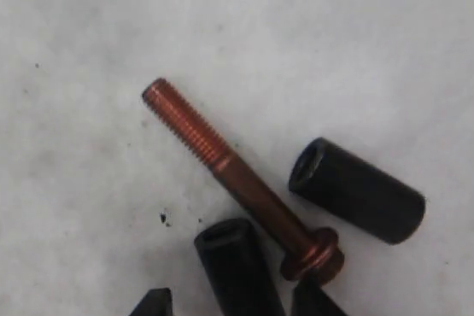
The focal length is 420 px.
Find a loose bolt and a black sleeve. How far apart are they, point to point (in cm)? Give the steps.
Loose bolt: at (235, 183), depth ≈ 10.6 cm
Black sleeve: at (238, 277), depth ≈ 10.7 cm
Gap in the image plane ≈ 2.4 cm
Depth gap = 10.7 − 10.6 = 0.1 cm
Distance = √(gap in the image plane² + depth gap²) = √(2.4² + 0.1²) = 2.4 cm
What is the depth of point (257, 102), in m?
0.11
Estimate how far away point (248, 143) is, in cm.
10.9
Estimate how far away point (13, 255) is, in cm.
11.7
